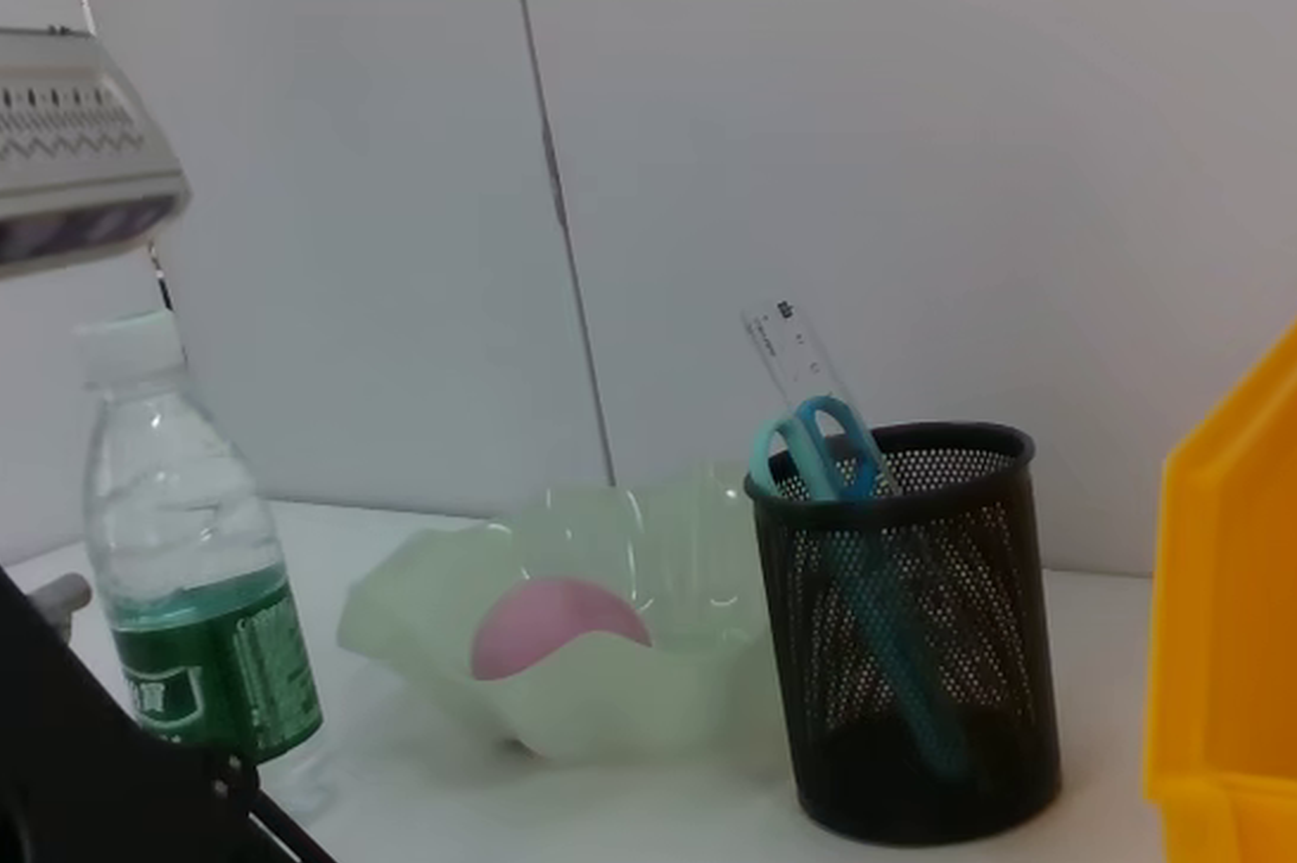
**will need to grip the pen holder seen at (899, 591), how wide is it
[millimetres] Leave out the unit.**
77

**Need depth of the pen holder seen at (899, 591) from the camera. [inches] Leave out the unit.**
15.5

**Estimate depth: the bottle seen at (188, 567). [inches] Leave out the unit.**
18.3

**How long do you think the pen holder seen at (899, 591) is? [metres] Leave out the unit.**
0.132

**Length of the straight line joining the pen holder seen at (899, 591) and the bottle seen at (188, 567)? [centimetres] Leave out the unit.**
22.7

